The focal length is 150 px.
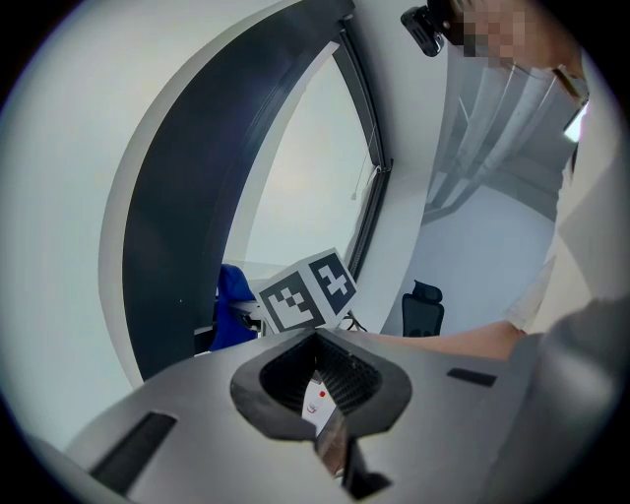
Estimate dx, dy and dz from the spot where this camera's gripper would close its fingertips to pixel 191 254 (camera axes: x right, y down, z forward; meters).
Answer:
(-0.127, -0.053, 0.012)

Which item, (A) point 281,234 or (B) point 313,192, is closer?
(A) point 281,234

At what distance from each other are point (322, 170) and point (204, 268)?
0.42 m

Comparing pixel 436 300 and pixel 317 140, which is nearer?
pixel 317 140

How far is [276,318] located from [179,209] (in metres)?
0.13

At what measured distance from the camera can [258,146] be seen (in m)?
0.16

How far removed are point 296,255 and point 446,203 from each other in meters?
1.93

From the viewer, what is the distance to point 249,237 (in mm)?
301

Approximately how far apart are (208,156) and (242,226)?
182 mm

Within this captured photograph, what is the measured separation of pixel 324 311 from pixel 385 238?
85.7cm

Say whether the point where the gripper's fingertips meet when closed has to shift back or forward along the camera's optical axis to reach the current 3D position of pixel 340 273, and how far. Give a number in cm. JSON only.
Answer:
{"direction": "forward", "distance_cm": 4.4}

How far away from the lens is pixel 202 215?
0.398 feet

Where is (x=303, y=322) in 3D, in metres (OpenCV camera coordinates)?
(-0.008, 0.060, 0.124)

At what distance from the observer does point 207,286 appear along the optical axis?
0.17 metres

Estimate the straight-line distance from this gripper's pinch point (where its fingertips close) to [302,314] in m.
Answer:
0.02

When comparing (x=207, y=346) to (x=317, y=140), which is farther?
(x=317, y=140)

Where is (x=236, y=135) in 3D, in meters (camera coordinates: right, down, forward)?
(-0.078, -0.122, 0.119)

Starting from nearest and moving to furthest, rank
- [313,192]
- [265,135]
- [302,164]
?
[265,135], [302,164], [313,192]

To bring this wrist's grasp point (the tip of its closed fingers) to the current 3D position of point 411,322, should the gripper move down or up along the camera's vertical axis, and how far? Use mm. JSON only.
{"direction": "down", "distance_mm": 507}

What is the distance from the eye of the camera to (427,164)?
716 millimetres

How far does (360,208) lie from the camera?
827 millimetres

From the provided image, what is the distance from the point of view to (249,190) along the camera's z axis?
10.35 inches

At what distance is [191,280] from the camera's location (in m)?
0.13

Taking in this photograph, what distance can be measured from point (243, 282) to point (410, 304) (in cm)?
131.7

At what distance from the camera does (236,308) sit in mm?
193

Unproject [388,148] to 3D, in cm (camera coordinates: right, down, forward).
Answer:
(46.9, -66.2, 75.3)

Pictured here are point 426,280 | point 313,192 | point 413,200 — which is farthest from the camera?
point 426,280
